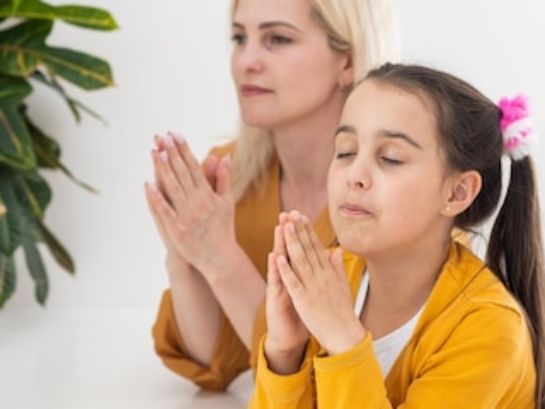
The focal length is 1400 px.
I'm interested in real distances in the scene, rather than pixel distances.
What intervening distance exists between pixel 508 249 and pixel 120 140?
1.39 m

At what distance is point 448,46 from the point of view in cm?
295

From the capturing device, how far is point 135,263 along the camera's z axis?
2843mm

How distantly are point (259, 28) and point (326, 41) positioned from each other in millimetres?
98

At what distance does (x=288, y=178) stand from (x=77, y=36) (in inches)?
33.3

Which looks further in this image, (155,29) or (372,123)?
(155,29)

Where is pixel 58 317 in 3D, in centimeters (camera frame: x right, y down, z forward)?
(-41, 22, 270)

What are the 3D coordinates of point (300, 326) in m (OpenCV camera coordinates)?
(0.03, 0.13, 1.44)

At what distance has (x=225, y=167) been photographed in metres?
1.98

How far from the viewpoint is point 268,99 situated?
2013 millimetres

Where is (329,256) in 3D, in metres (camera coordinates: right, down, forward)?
(0.06, 0.05, 1.42)

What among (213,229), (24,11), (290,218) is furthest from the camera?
(24,11)

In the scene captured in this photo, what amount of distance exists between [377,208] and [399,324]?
16 cm

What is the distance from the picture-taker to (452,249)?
5.15ft

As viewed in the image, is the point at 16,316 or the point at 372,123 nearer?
the point at 372,123

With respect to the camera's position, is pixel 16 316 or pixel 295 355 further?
pixel 16 316

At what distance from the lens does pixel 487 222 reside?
162 cm

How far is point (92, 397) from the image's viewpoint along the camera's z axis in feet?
6.42

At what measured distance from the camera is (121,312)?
2786mm

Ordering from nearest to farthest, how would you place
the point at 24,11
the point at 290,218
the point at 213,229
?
1. the point at 290,218
2. the point at 213,229
3. the point at 24,11

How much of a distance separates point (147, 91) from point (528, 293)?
4.65ft

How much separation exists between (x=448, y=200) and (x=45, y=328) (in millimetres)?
1241

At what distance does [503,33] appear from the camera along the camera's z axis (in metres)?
2.97
